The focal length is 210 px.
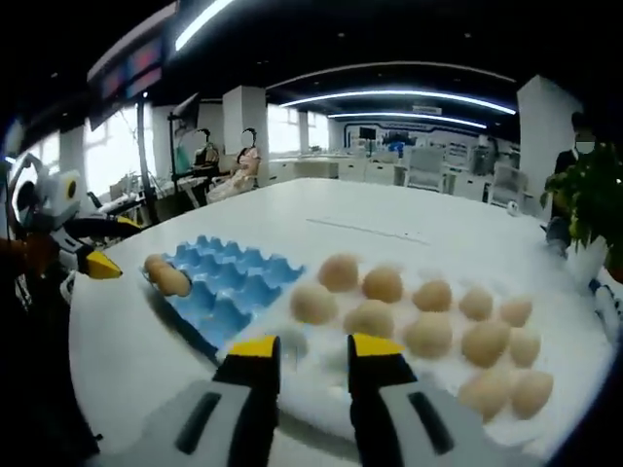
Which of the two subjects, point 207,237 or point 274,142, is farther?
point 274,142

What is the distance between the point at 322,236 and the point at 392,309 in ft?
0.803

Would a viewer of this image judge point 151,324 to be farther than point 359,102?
No

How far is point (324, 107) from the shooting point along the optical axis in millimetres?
5699

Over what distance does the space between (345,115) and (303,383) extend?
23.274 ft

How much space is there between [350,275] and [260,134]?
4640 millimetres

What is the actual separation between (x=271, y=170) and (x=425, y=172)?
2504mm

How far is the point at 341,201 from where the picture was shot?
0.636 metres

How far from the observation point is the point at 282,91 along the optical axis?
161.18 inches

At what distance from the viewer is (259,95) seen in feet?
11.668

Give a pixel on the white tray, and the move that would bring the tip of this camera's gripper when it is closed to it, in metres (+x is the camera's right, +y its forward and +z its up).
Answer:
[311,374], offset (-0.013, -0.007, -0.037)

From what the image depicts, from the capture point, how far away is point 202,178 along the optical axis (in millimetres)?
1991

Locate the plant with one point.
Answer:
(594, 195)

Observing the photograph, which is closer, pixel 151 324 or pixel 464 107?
pixel 151 324

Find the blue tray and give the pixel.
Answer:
[219, 287]

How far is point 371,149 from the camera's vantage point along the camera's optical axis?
5.161 m

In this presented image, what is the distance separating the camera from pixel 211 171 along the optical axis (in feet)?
7.250

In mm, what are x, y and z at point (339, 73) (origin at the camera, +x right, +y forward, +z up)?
(504, 3091, 3385)

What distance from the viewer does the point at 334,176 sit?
13.121 feet

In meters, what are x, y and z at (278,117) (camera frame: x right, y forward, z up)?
(-1.004, 4.991, 3.507)
